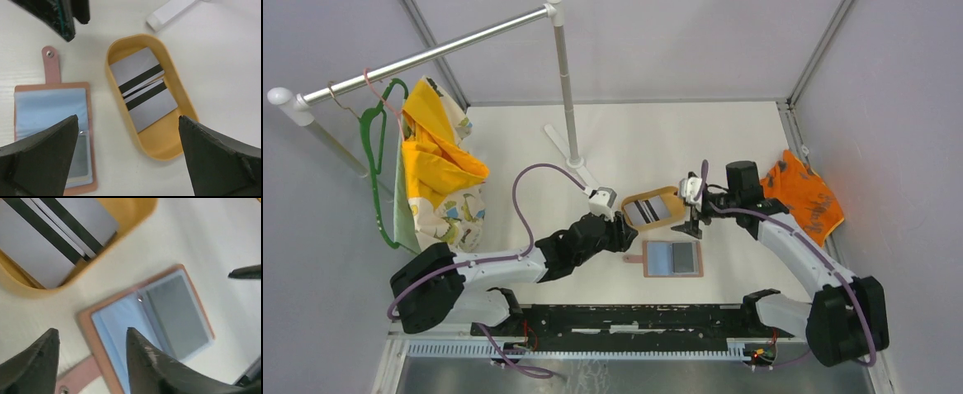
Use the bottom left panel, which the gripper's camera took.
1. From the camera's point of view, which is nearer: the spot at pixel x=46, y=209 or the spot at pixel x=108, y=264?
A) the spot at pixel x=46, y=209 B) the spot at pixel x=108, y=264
A)
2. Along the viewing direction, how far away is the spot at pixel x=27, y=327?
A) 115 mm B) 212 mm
B)
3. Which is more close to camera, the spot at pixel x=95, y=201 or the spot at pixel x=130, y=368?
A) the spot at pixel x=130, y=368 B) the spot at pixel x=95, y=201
A)
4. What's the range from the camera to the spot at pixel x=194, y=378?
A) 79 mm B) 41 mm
A)
